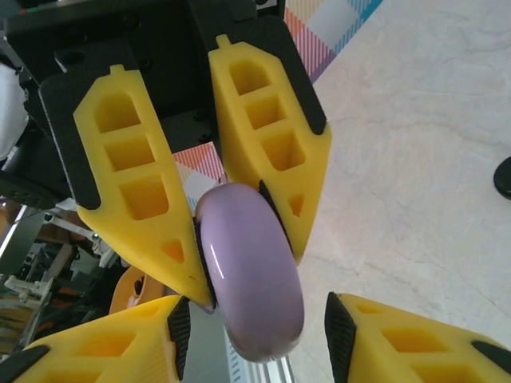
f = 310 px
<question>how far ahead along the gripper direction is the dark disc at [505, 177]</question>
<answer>To be level with the dark disc at [505, 177], the gripper must still advance 206 millimeters.</answer>
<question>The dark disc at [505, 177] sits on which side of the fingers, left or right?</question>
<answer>To line up with the dark disc at [505, 177], the gripper must shift right.</answer>
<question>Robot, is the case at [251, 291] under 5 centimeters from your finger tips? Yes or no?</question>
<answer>Yes.</answer>
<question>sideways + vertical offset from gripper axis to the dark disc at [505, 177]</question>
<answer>Aligning the claw with the dark disc at [505, 177] in the tool frame takes 240 millimeters to the right and 46 millimeters down.</answer>
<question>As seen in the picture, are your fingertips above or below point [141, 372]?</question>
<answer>In the picture, the fingertips are above point [141, 372].</answer>
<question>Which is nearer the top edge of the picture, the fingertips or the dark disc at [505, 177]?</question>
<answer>The dark disc at [505, 177] is closer to the top edge than the fingertips.</answer>
